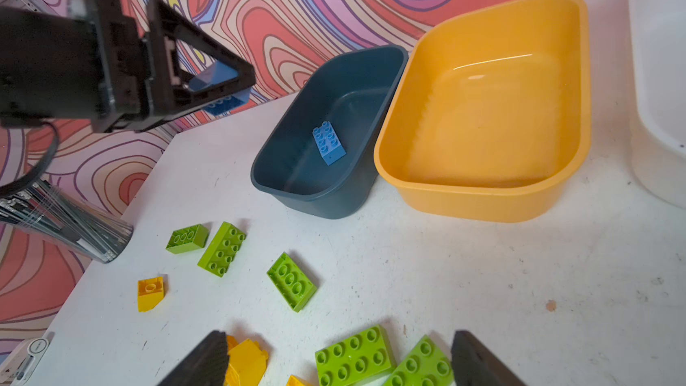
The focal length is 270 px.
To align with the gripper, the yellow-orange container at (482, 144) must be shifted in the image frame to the left.
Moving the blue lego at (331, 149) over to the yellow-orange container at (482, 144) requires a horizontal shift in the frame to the right.
